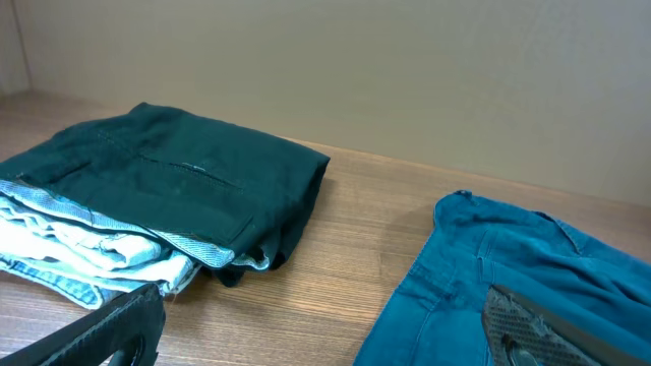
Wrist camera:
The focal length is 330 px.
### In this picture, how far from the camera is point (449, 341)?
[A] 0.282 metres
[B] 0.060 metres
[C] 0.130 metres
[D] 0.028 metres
A

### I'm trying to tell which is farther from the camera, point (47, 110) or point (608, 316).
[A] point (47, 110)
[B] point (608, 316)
A

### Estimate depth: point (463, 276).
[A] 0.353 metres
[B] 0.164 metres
A

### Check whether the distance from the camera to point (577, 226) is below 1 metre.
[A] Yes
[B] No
A

